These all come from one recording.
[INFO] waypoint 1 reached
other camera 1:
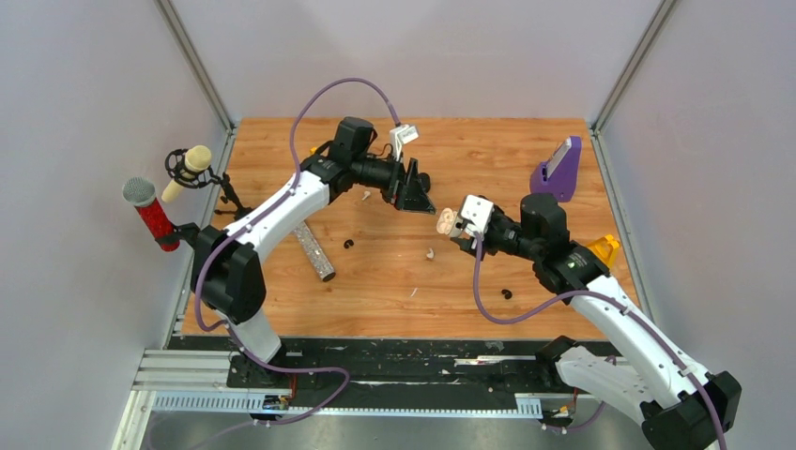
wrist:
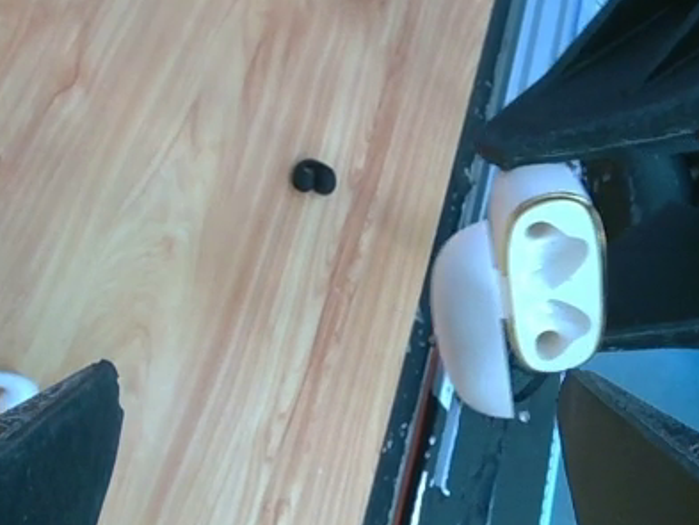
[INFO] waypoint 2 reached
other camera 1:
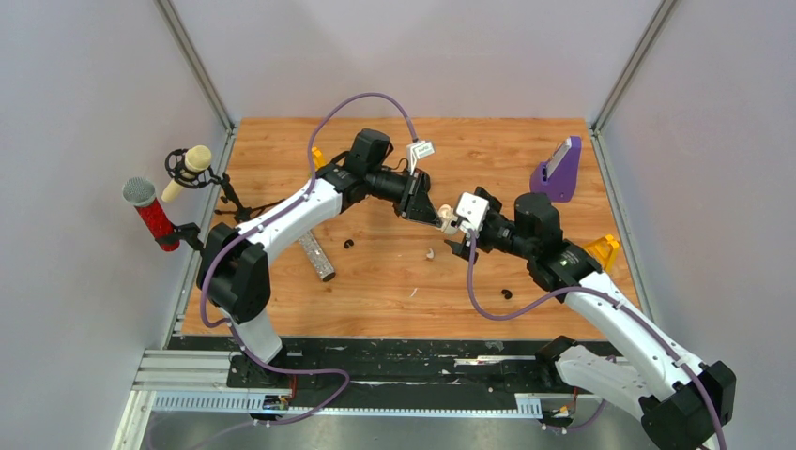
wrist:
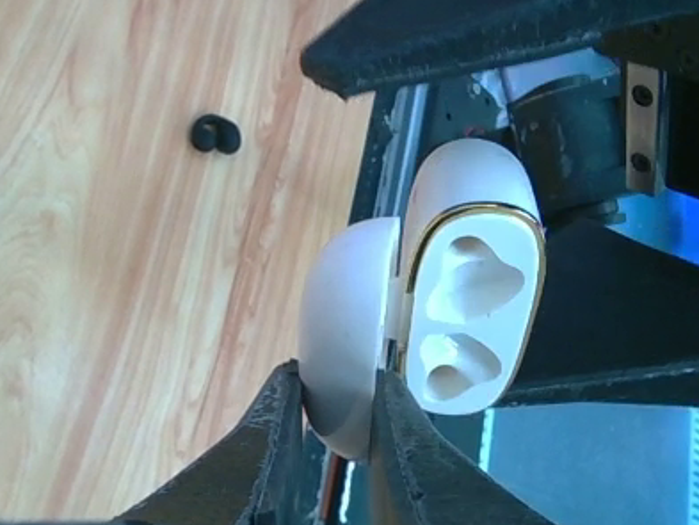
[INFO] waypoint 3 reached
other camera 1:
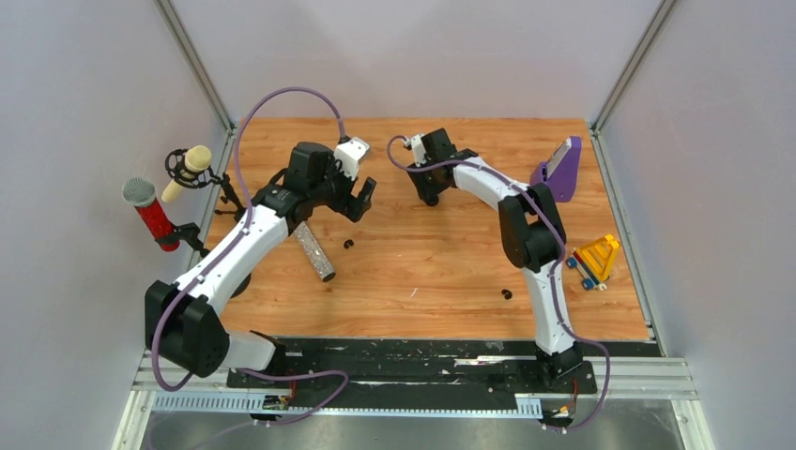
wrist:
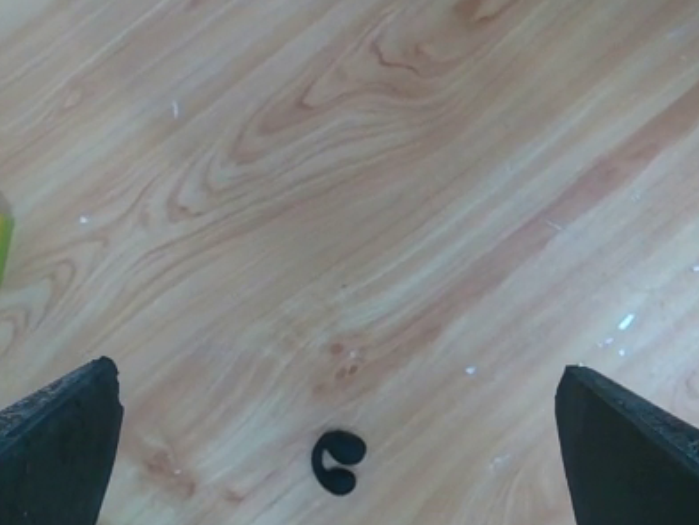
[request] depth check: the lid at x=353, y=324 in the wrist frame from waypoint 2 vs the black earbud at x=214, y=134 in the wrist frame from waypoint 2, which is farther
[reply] Between the black earbud at x=214, y=134 in the wrist frame from waypoint 2 and the lid at x=353, y=324 in the wrist frame from waypoint 2, the one that lies farther from the camera is the black earbud.
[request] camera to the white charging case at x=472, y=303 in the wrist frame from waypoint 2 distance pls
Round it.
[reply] The white charging case at x=472, y=303 in the wrist frame from waypoint 2 appears at a camera distance of 13 centimeters.
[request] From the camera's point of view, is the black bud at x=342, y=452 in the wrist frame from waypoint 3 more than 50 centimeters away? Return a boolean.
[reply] False
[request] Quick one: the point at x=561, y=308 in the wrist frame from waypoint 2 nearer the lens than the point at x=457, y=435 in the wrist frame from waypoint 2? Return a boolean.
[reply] True
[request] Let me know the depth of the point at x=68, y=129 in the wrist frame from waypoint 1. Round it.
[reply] By my estimate, the point at x=68, y=129 in the wrist frame from waypoint 1 is 37 centimeters from the camera.
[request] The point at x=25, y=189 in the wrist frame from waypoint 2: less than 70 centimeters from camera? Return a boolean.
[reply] True
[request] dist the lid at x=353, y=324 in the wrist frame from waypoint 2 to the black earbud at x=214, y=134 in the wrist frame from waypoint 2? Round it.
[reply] A string stretched from the lid at x=353, y=324 in the wrist frame from waypoint 2 to the black earbud at x=214, y=134 in the wrist frame from waypoint 2 would measure 30 centimeters.
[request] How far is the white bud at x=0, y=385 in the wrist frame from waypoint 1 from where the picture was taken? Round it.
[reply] Relative to the camera, the white bud at x=0, y=385 in the wrist frame from waypoint 1 sits at a depth of 32 centimeters.
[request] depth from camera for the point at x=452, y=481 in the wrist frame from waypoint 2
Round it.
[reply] The range from the camera to the point at x=452, y=481 in the wrist frame from waypoint 2 is 9 centimeters.
